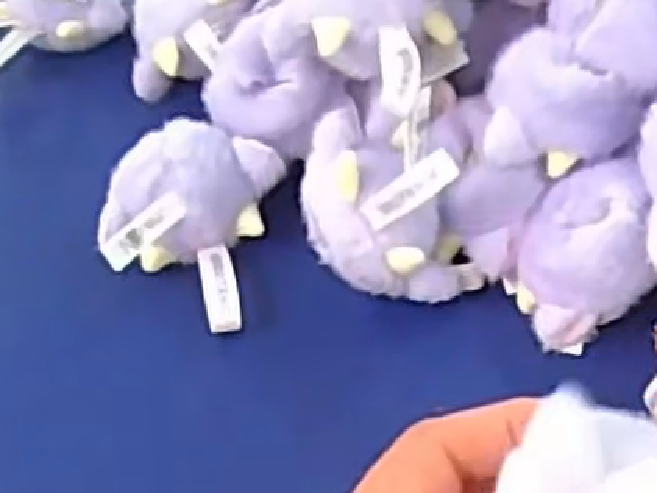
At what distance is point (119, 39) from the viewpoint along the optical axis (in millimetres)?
537

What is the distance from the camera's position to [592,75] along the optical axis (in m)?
0.411

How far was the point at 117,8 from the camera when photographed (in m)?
0.523

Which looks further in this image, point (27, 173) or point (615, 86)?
point (27, 173)

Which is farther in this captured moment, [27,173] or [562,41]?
[27,173]

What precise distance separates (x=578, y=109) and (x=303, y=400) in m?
0.141

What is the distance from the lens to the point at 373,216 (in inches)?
16.24

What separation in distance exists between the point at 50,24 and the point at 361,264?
204 mm

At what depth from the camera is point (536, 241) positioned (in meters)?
0.423

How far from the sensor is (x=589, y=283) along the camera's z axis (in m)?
0.403

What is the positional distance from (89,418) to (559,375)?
0.169m

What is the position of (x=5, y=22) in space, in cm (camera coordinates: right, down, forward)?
(-14.4, -9.9, 52.9)

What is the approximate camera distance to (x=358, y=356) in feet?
1.412

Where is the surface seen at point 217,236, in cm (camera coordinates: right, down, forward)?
(-4.3, -0.4, 44.7)

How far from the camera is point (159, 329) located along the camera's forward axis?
44.1cm

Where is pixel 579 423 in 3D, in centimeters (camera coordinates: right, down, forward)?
(5.6, 3.9, 25.6)

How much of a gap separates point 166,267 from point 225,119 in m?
0.062

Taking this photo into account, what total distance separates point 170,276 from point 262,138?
0.212ft

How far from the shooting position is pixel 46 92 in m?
0.525

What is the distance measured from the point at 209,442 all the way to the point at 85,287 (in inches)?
3.42
